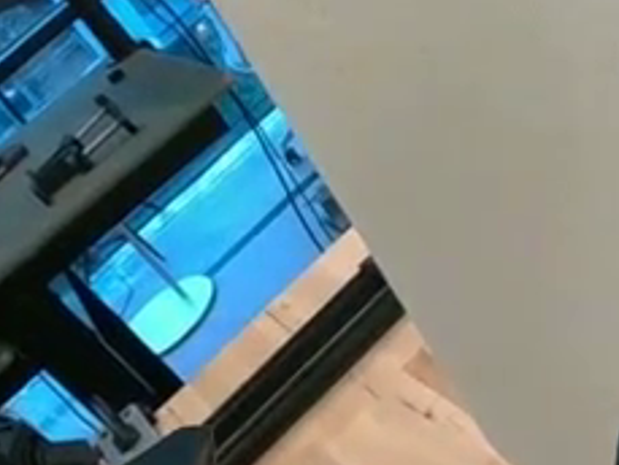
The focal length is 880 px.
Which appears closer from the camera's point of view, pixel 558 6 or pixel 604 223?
pixel 558 6

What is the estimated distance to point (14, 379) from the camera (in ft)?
3.617

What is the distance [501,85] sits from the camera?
208mm

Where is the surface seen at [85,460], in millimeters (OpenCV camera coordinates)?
(-179, 184, 701)

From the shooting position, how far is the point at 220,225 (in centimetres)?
307.5

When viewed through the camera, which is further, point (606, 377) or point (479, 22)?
point (606, 377)

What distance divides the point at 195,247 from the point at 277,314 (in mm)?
2184

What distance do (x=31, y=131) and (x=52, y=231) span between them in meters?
0.471

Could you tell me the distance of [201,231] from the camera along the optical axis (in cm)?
310.8

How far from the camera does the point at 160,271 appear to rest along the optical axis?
2.948 meters

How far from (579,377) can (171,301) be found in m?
2.646

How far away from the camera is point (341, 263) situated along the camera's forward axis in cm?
88.7

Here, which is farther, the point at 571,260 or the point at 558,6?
the point at 571,260

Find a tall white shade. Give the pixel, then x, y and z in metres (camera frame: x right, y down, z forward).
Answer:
(550, 123), at (0.058, -0.026, 0.213)

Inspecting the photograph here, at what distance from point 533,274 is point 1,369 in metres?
0.969

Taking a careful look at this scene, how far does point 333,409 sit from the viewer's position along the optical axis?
71.5cm

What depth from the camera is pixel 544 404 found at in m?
0.269

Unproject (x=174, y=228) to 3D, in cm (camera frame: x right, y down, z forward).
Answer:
(-48.0, -0.8, 320.1)
